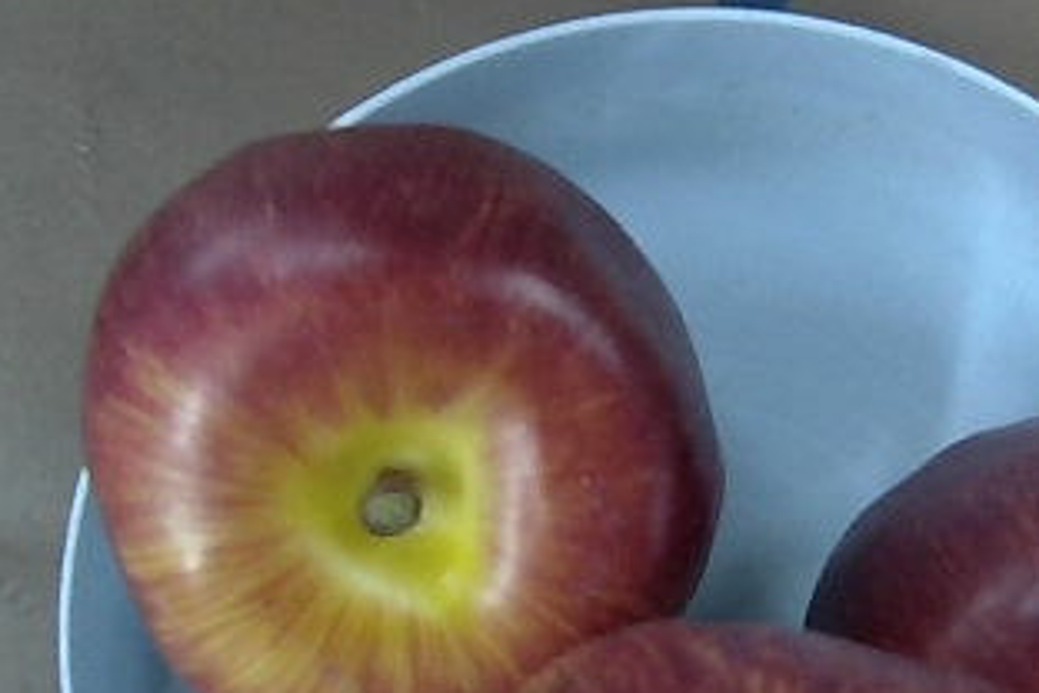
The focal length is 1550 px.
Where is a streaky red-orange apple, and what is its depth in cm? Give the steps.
Location: (401, 434)
Opposite edges: (137, 598), (640, 254)
Span in pixels = √((640 - 137)² + (598 - 254)²) = 609 px
Physical span ≈ 6.9 cm
Depth = focal length × physical span / span in pixels = 1550 × 6.9 / 609 = 17.6 cm
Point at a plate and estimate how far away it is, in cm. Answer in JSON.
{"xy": [907, 258], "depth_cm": 22.6}
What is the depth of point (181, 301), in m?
0.167
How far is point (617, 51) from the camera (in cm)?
20.9
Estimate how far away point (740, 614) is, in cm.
23.9
